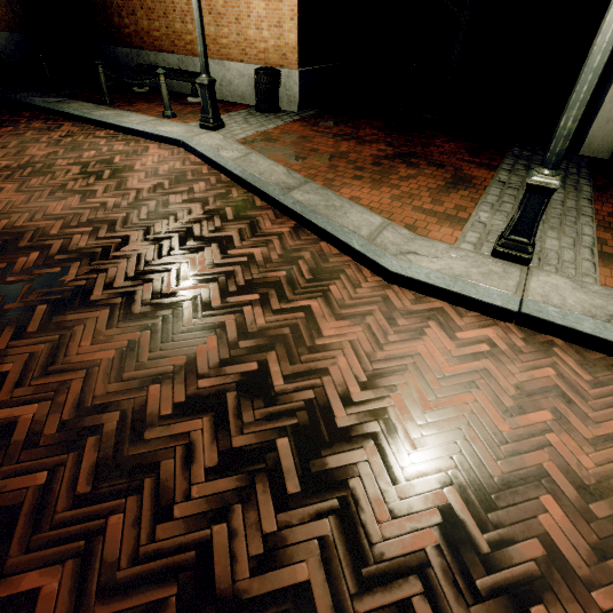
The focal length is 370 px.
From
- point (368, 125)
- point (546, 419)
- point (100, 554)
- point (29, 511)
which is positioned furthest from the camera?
point (368, 125)

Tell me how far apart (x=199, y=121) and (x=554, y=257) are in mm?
7181

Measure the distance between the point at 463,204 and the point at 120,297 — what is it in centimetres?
440

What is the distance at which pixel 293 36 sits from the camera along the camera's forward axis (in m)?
8.20

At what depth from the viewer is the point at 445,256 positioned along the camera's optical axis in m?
3.85

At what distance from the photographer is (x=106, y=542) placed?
184 cm

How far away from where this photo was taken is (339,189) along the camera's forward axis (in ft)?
17.4

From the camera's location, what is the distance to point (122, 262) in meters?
3.84

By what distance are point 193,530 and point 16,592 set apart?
78cm

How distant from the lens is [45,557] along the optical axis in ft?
5.87

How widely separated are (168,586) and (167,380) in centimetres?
128

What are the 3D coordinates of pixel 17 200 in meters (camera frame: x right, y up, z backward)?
(-3.76, 1.38, -4.91)

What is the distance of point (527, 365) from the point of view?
2860 millimetres

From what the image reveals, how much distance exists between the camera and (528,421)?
2.45m

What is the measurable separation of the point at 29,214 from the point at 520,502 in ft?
18.9

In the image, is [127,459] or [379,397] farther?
[379,397]

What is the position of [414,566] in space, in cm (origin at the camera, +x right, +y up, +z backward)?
(54, -130, -178)

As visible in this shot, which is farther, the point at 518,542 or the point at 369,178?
the point at 369,178

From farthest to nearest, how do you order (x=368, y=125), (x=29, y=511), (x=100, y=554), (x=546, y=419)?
(x=368, y=125)
(x=546, y=419)
(x=29, y=511)
(x=100, y=554)

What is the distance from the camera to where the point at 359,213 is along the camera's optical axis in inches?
182

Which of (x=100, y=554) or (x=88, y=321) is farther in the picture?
(x=88, y=321)

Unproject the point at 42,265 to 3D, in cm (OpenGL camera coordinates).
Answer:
(-264, 40, -375)

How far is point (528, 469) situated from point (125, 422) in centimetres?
255
